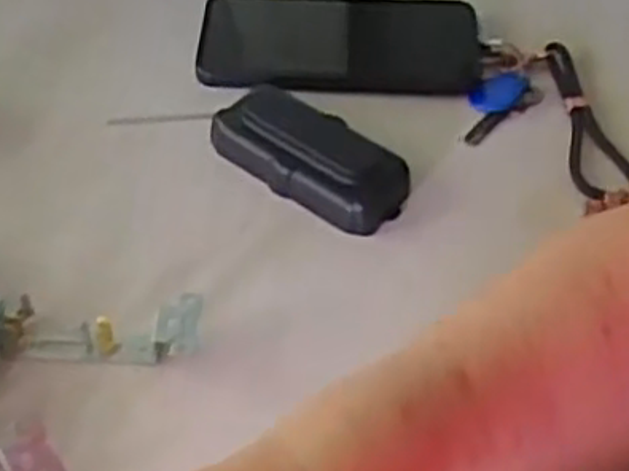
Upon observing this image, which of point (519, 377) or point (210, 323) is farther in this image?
point (210, 323)

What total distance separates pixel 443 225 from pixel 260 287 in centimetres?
10.6

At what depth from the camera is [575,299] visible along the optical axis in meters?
0.365

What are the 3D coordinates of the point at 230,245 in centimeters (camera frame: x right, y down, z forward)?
(-4.1, 0.5, 50.2)

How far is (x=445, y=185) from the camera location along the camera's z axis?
0.539 m

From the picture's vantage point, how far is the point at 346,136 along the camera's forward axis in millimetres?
534

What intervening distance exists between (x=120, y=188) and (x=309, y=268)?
0.111 metres

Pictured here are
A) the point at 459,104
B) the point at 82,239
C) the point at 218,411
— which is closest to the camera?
the point at 218,411

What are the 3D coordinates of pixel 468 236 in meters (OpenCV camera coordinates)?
(0.079, 0.000, 0.518)

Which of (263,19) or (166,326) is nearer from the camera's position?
(166,326)

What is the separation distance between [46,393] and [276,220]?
0.142 m

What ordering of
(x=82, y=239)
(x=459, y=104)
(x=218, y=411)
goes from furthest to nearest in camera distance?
(x=459, y=104) → (x=82, y=239) → (x=218, y=411)

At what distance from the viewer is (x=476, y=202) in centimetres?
53.4

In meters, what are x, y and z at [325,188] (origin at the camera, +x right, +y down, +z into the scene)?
(0.006, -0.024, 0.516)

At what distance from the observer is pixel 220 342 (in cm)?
45.3

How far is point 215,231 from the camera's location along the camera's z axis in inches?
20.02

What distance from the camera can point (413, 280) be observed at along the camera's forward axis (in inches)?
19.37

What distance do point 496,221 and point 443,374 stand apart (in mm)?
215

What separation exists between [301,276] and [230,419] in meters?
0.091

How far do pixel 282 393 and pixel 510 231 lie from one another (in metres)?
0.159

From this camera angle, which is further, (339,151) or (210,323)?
(339,151)

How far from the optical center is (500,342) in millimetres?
341

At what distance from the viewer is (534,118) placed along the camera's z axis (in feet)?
1.885
